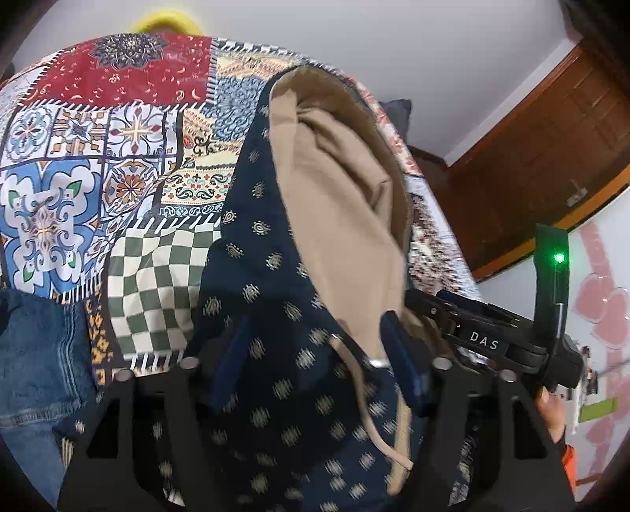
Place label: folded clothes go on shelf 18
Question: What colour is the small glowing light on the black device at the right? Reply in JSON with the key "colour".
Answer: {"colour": "green"}

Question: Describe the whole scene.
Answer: A dark garment with a light pattern and a tan-lined hood lies on a bed with a colourful patchwork cover. Black gripper jaws reach in from the bottom, and a hand is partly visible at the right beside a black device. A brown wooden door and a pale wall with pink heart shapes are in the background.

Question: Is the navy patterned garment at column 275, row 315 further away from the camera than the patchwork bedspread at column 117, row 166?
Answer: No

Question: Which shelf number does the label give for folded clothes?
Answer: Shelf 18

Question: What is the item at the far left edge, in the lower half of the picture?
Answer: It is a piece of blue denim clothing.

